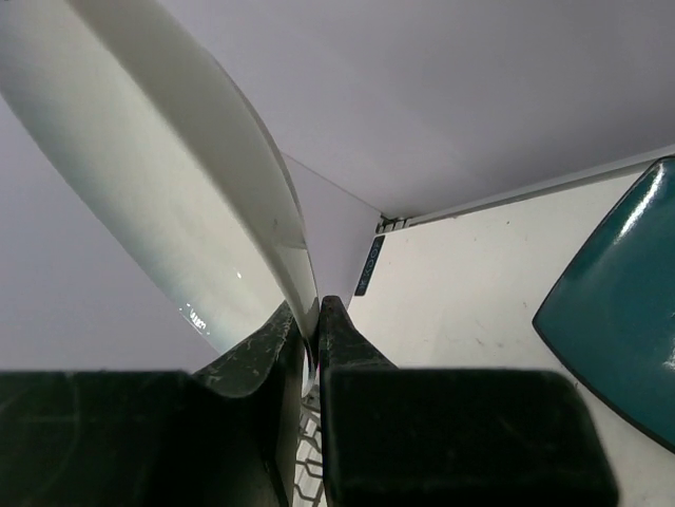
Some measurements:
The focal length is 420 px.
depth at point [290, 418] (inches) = 3.6
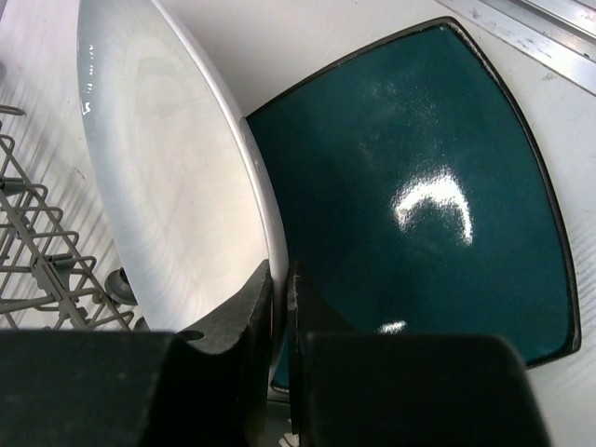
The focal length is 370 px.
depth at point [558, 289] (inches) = 6.3
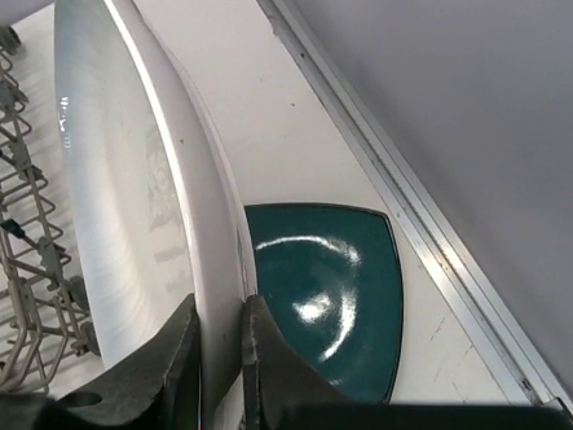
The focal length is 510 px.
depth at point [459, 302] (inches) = 18.2
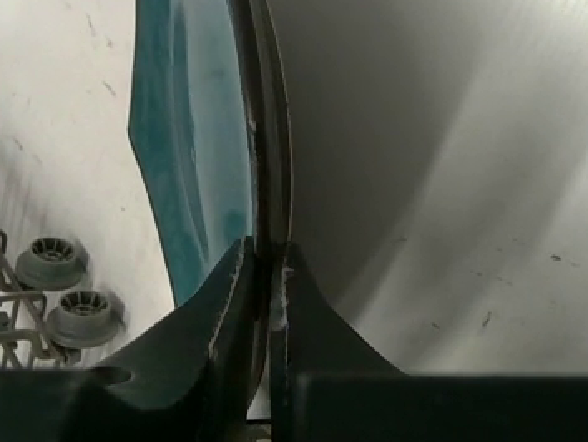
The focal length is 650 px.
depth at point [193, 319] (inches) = 3.8
